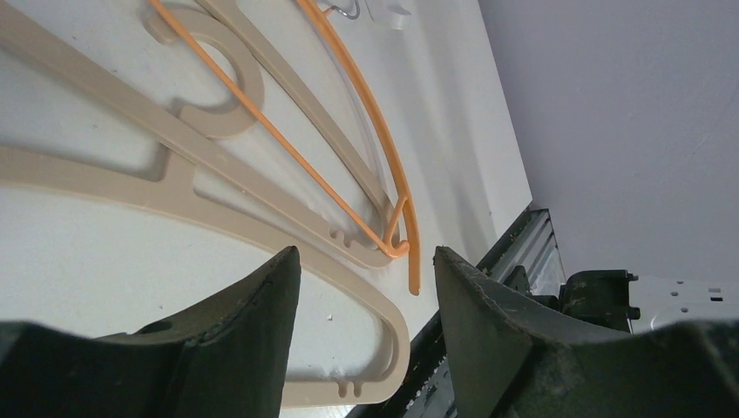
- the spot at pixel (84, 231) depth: 17 cm
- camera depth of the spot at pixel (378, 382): 29 cm
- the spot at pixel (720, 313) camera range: 32 cm
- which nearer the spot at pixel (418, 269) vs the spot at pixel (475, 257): the spot at pixel (418, 269)
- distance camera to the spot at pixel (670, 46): 54 cm
